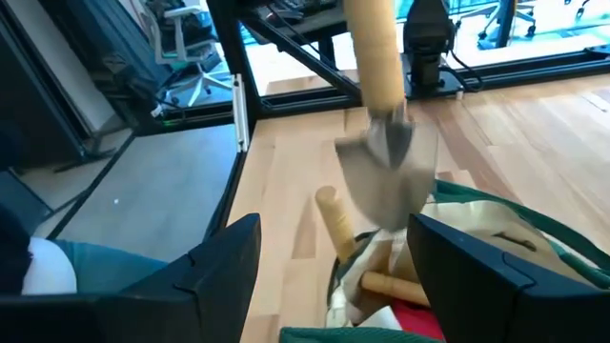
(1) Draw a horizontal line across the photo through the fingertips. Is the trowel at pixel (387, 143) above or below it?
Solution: above
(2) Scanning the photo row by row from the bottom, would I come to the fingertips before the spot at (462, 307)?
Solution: no
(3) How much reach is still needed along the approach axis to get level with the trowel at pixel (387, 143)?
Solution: 29 mm
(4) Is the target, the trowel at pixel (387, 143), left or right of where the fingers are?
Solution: right
